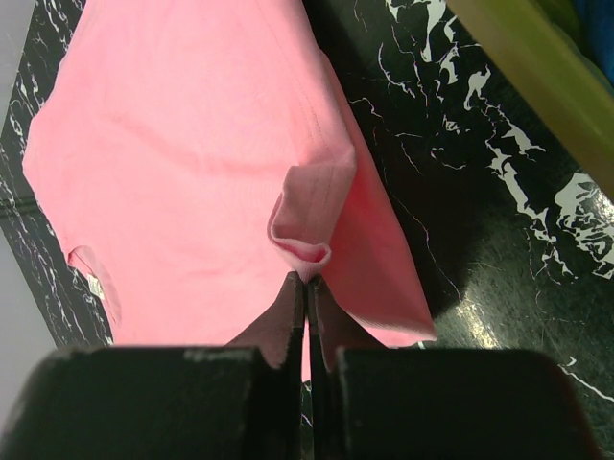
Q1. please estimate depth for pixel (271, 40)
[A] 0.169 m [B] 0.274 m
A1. B

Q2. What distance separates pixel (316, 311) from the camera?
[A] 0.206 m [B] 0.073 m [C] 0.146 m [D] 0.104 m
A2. D

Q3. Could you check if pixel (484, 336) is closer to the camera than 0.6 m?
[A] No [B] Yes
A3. B

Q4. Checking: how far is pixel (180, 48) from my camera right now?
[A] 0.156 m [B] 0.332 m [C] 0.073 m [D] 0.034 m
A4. B

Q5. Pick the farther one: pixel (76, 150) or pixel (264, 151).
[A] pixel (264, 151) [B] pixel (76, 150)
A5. B

